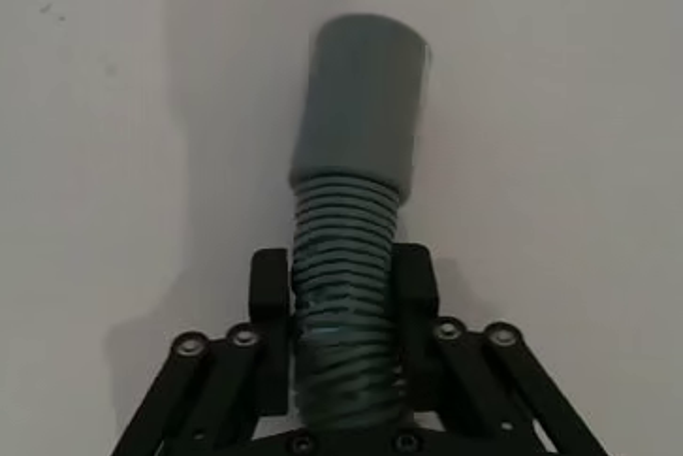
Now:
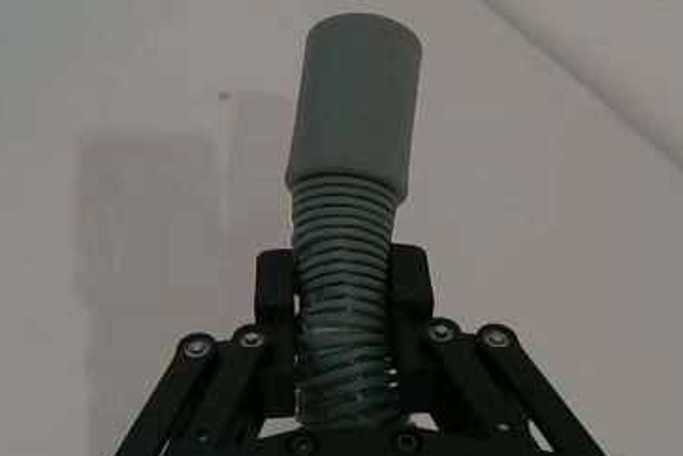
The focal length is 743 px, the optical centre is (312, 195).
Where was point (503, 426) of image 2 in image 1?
on the gripper
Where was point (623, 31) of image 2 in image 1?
out of view
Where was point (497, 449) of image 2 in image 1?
on the gripper
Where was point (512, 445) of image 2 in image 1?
on the gripper
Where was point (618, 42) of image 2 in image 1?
out of view
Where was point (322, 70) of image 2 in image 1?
moved
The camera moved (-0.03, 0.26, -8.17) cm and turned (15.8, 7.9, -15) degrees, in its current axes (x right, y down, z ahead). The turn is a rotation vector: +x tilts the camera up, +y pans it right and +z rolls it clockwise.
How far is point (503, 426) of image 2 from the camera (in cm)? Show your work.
In image 1: it moves with the camera, so can't triangulate
Estimated depth: about 12.6 cm
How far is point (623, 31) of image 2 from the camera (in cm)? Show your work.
In image 1: out of view, so can't triangulate
Estimated depth: about 38.2 cm
